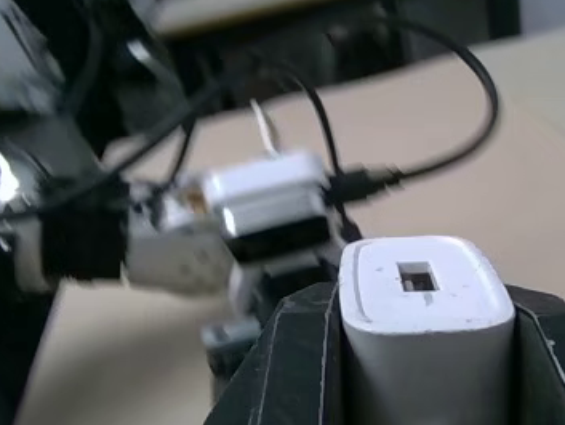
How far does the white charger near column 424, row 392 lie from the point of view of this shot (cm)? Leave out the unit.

7.4

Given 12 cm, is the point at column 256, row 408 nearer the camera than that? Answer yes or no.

Yes

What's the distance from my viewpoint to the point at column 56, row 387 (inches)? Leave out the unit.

15.6

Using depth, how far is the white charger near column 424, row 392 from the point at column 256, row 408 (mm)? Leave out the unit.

22

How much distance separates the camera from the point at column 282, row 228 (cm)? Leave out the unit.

26.9

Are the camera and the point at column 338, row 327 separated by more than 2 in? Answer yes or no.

Yes

